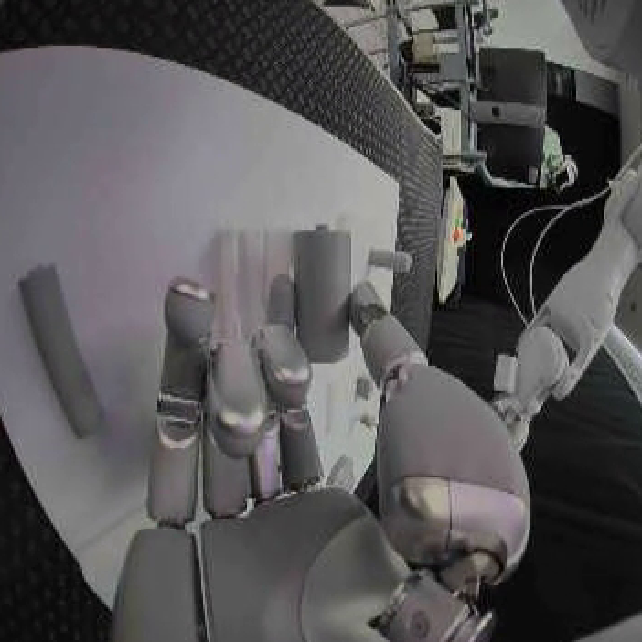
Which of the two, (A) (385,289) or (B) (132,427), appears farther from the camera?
(A) (385,289)

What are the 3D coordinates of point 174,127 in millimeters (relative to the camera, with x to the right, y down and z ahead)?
(-67, -73, 88)

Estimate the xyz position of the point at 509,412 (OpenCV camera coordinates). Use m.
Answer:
(0.313, 0.116, 0.319)

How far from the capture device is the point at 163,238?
3.72 inches

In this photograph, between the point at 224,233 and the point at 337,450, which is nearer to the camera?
the point at 224,233

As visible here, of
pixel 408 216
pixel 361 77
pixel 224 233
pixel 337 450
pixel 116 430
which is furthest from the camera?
pixel 408 216

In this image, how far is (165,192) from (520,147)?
134.5 centimetres

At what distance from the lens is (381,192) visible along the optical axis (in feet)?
0.892

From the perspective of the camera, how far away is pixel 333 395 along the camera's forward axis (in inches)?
9.68

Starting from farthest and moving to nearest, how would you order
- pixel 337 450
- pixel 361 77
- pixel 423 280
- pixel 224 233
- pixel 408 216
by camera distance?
pixel 423 280
pixel 408 216
pixel 337 450
pixel 361 77
pixel 224 233

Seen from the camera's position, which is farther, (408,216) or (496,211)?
(496,211)

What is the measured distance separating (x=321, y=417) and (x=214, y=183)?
18.6 cm

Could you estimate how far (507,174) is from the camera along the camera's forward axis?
0.887 meters

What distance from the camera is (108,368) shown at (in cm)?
8.0

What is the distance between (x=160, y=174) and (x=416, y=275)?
1.471 feet

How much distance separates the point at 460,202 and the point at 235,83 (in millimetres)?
1654

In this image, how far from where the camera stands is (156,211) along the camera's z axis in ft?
0.294

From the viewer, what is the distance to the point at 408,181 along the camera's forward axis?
35.7 cm

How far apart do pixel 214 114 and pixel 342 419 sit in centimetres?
26.0

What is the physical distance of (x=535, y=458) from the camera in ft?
2.660

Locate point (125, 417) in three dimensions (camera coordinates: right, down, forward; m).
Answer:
(-0.090, 0.034, 0.086)

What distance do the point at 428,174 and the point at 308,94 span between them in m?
0.405

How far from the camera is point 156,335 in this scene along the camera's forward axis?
3.83 inches
